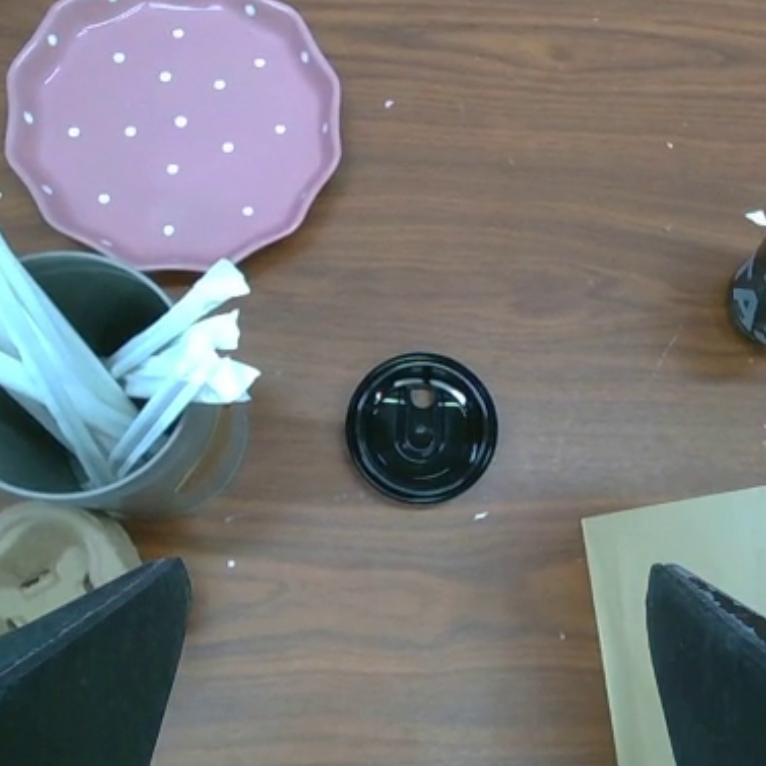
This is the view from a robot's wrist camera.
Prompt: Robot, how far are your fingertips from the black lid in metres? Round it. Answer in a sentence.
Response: The distance separating the black lid from the fingertips is 0.33 meters.

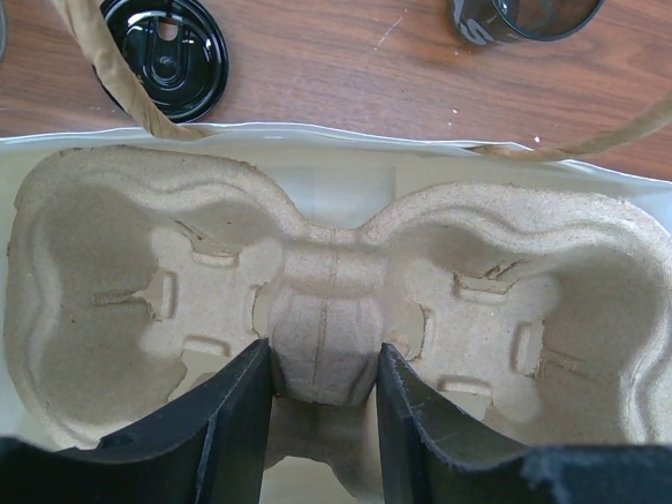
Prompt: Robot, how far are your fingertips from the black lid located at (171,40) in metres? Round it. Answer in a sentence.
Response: The distance separating the black lid located at (171,40) from the fingertips is 0.28 meters.

